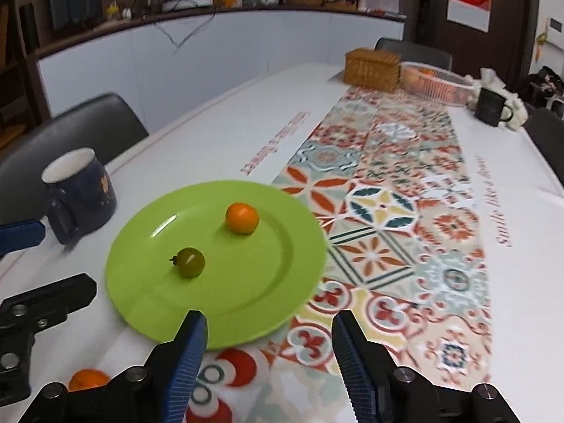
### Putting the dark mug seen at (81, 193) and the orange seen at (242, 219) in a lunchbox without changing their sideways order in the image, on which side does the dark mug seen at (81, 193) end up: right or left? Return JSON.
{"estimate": "left"}

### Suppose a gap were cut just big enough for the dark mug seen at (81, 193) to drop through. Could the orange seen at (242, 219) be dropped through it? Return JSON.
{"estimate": "yes"}

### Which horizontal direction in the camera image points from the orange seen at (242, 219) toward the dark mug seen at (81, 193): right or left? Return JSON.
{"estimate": "left"}

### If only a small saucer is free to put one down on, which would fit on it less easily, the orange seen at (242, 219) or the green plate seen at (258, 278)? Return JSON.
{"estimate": "the green plate"}

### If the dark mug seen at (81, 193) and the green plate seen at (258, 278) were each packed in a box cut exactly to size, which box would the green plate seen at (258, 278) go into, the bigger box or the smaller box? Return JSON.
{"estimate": "the bigger box"}

